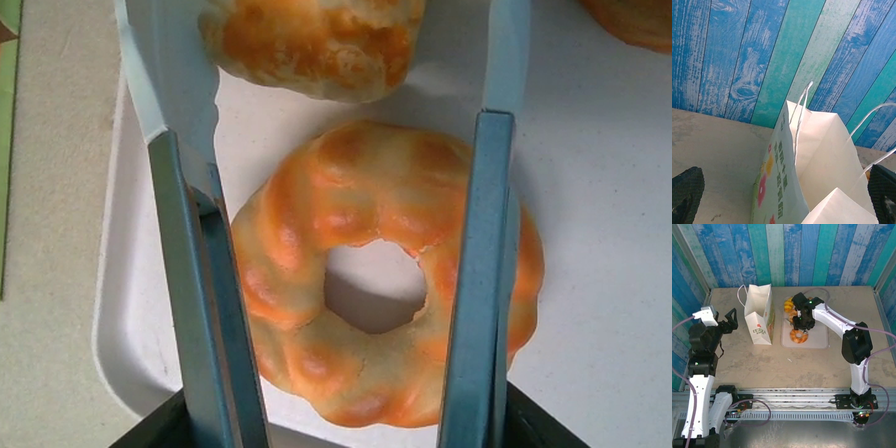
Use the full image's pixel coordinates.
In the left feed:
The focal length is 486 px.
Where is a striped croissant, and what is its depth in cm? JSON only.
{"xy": [315, 15], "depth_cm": 12.1}
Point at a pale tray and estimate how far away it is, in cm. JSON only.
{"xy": [636, 256], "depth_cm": 16.2}
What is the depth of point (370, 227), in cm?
15.2
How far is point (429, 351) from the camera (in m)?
0.158
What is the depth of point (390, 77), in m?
0.134
